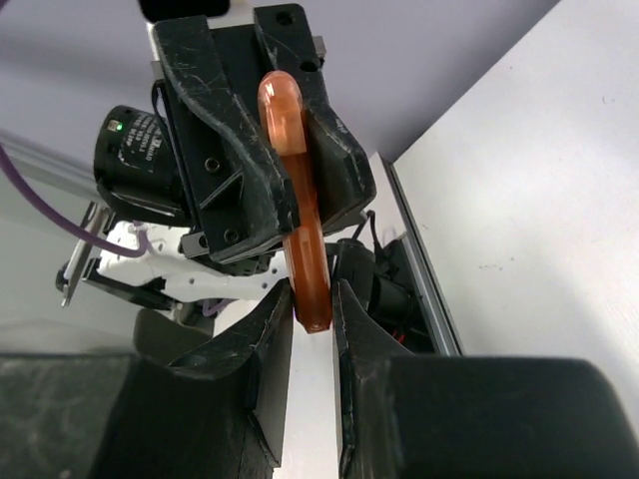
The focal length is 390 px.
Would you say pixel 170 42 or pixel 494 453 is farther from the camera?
pixel 170 42

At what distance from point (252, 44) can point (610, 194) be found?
0.346m

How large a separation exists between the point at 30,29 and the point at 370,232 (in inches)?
20.07

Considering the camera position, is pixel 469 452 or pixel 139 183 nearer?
pixel 469 452

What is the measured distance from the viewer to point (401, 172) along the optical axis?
61.2 cm

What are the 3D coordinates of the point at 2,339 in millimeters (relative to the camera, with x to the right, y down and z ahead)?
(-1775, 562, 2112)

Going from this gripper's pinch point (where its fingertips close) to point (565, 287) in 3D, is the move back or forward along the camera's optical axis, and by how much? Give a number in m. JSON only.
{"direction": "forward", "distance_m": 0.201}

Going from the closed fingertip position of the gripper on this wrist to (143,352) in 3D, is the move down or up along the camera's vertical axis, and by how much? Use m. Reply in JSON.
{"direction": "down", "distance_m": 0.468}

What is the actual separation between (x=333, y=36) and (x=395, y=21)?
8.7cm

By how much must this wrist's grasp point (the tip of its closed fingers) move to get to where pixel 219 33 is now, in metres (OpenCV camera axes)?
(-0.039, -0.102, 0.009)

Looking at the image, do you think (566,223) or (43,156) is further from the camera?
(43,156)

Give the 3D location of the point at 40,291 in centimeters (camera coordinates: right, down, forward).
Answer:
(-172.4, 33.1, 232.0)

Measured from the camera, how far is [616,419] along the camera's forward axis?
34 mm

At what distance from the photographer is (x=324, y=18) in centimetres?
52.2

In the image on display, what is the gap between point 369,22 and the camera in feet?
1.744

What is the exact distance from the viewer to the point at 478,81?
0.550 meters

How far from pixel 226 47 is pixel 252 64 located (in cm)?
1.2

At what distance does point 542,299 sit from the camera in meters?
0.363

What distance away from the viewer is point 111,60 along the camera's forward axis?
510mm

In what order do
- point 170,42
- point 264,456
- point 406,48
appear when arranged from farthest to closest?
1. point 406,48
2. point 170,42
3. point 264,456

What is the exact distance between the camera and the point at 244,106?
12.1 centimetres

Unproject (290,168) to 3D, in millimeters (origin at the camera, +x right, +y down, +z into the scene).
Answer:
(-11, -20, 116)

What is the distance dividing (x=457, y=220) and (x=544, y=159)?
117mm

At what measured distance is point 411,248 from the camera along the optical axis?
51.7 centimetres

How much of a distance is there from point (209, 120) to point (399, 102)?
1.807 ft

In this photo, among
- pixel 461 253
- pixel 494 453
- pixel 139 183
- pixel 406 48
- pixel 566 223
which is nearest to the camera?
pixel 494 453

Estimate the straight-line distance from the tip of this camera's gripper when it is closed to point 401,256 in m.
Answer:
0.392
